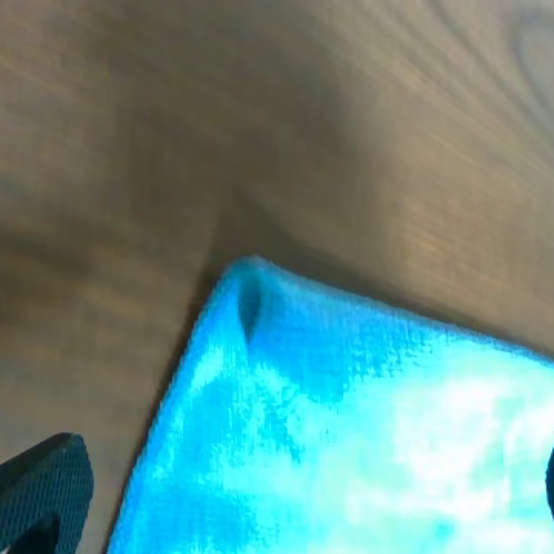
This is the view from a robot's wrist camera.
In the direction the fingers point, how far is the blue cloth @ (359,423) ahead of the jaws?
8.2 cm
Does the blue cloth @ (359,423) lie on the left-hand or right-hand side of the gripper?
Right
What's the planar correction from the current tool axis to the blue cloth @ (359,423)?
2.0 cm to the right; 6.7 cm down
